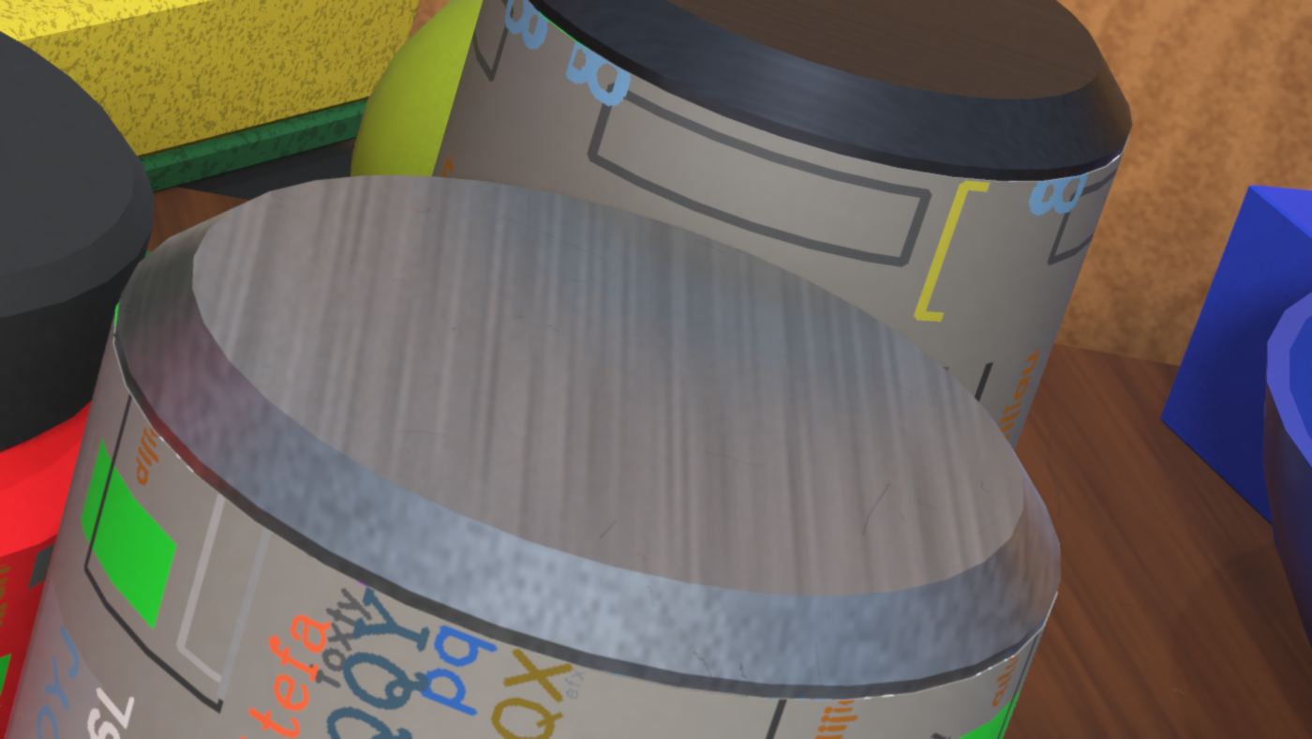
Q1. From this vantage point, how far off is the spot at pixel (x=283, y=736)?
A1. Seen from the camera, the spot at pixel (x=283, y=736) lies at a depth of 9.7 inches.

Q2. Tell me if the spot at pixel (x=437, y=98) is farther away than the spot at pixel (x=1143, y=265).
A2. nope

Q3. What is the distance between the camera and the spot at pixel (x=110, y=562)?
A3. As far as I can tell, the spot at pixel (x=110, y=562) is 10.0 inches from the camera.

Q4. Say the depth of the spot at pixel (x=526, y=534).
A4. The spot at pixel (x=526, y=534) appears at a camera distance of 9.5 inches.

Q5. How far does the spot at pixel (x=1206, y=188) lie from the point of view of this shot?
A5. Relative to the camera, the spot at pixel (x=1206, y=188) sits at a depth of 38.1 inches.

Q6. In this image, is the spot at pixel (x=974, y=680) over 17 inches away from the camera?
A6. nope

